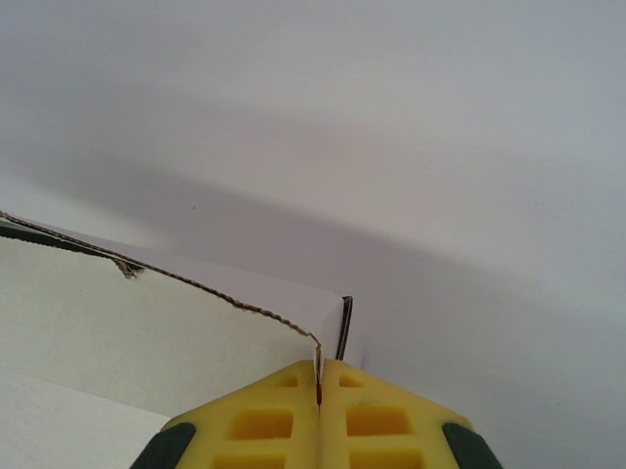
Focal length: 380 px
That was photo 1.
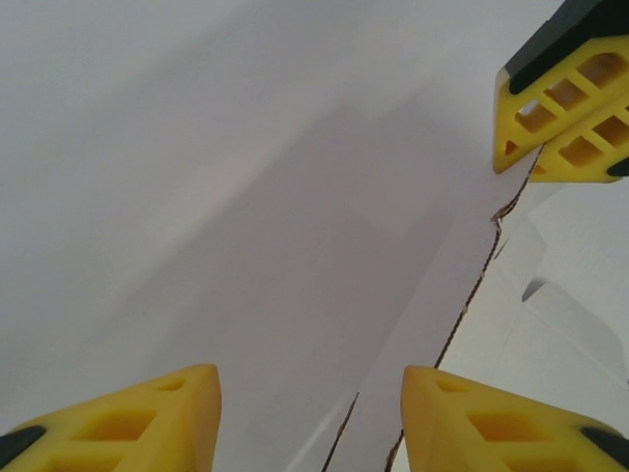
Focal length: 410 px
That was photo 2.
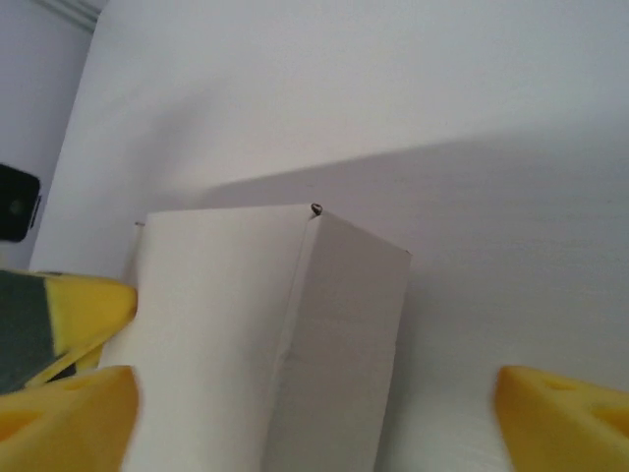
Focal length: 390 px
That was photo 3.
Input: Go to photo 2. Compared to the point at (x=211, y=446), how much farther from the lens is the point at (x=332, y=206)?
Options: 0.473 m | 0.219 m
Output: 0.219 m
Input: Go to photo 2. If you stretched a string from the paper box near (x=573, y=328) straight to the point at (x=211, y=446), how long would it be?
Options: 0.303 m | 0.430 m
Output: 0.303 m
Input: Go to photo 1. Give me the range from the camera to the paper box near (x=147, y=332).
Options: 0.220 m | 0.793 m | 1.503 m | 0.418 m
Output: 0.220 m
